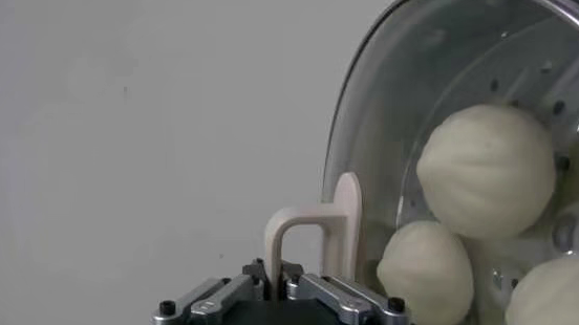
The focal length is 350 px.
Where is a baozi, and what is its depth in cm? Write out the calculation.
Location: (486, 169)
Edge pixels: (453, 232), (522, 111)
Apparent size = √((522 - 453)² + (232 - 111)²) = 139 px
Physical size ≈ 7.5 cm
Distance = focal length × physical size / apparent size = 350 × 7.5 / 139 = 18.9 cm
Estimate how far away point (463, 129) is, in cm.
19.0
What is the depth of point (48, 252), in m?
0.49
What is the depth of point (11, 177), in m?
0.48
